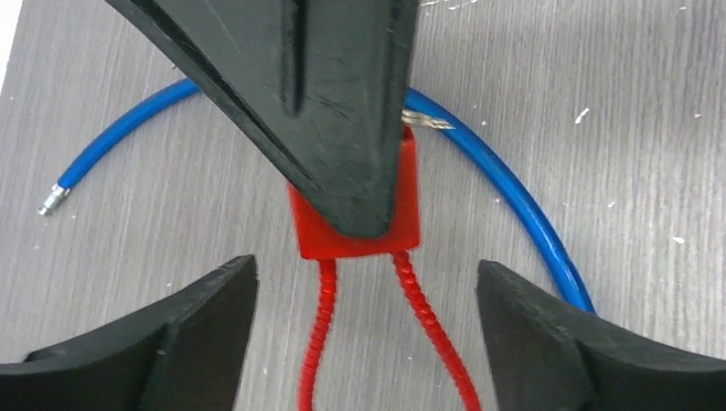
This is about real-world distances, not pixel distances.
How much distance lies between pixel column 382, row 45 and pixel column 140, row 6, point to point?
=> around 4.5 centimetres
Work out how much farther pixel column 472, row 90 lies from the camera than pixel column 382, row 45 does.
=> around 17.8 centimetres
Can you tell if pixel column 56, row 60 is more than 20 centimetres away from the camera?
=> yes
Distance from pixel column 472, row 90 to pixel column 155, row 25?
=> around 21.3 centimetres
